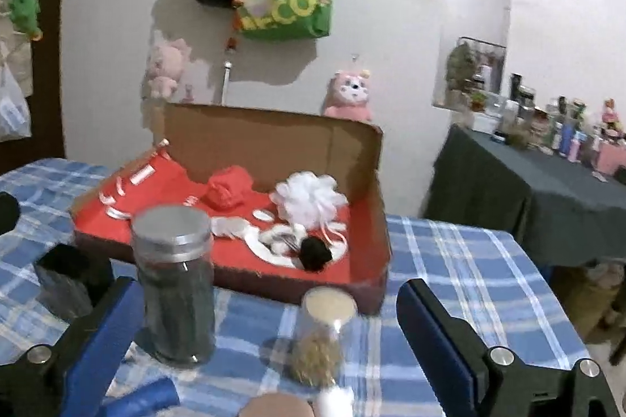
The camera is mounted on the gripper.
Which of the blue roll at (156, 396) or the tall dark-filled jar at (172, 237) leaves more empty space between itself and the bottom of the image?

the tall dark-filled jar

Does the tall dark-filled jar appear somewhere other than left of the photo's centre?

no

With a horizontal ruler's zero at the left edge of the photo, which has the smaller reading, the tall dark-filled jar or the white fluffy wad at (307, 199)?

the tall dark-filled jar

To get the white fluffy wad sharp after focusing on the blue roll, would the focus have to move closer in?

no

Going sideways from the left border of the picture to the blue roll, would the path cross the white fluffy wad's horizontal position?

no

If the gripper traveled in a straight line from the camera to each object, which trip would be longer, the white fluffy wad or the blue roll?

the white fluffy wad

